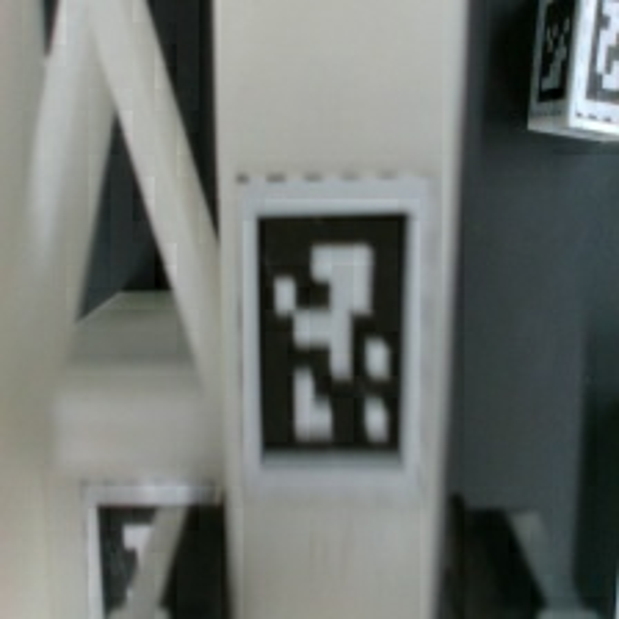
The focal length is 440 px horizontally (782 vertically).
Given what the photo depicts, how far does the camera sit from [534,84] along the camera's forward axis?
0.544ft

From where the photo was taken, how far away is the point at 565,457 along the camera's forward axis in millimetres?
184

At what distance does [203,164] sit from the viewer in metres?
0.173

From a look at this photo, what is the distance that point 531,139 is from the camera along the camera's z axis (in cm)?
17.0

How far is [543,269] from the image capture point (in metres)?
0.176

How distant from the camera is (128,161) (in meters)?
0.172

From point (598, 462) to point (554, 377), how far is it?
29 mm

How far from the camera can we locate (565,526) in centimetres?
18.7

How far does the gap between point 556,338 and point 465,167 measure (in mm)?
55

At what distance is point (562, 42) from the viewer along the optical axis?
147 mm

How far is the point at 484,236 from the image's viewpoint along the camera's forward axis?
0.573 feet

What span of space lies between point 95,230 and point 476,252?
153 mm

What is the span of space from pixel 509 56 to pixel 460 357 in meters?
0.068

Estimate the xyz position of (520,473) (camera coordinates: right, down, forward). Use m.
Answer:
(0.087, 0.040, 0.185)

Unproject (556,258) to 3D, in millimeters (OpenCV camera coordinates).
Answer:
(97, -10, 175)

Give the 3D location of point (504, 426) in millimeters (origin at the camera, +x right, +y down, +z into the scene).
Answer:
(79, 29, 183)

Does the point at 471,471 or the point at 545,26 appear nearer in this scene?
the point at 545,26

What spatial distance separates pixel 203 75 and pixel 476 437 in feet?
0.453

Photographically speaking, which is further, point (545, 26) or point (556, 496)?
point (556, 496)
